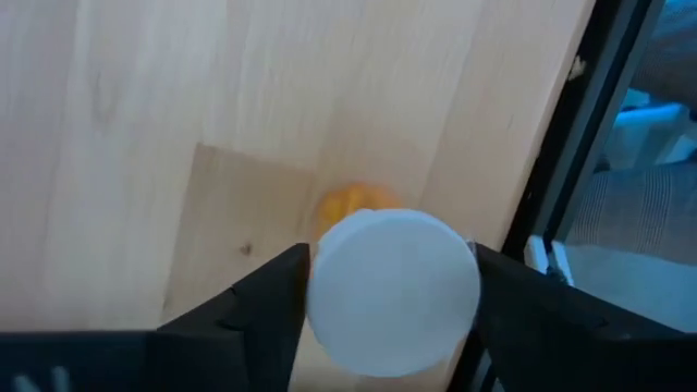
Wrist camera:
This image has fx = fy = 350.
Q1. The orange bottle at [351, 201] is how far from the camera?
[a] 9.9 inches
[b] 5.7 inches
[c] 17.4 inches
A1. [b] 5.7 inches

Q2. Quick one: depth of the surface at [181, 68]?
[a] 8.9 inches
[b] 5.1 inches
A2. [b] 5.1 inches

Q3. Please tell me the depth of the white cap at [392, 293] as seen from the camera.
[a] 3.2 inches
[b] 1.5 inches
A3. [a] 3.2 inches

Q4. Compare the surface at [247, 178] with the surface at [441, 298]: which one is closer to the camera?
[a] the surface at [247, 178]
[b] the surface at [441, 298]
A4. [b] the surface at [441, 298]

Q5. The surface at [312, 133] is less than 3 inches from camera, true?
[a] Yes
[b] No
A5. [b] No

Q6. Estimate depth: the surface at [95, 298].
[a] 5.5 inches
[b] 12.1 inches
A6. [a] 5.5 inches

Q7. Based on this photo, what's the distance between the orange bottle at [351, 201] and the white cap at [392, 293]?
[a] 2.6 inches
[b] 3.7 inches
A7. [a] 2.6 inches

Q8. Distance of the surface at [281, 59] from the lens?
[a] 2.6 inches
[b] 5.2 inches
A8. [b] 5.2 inches

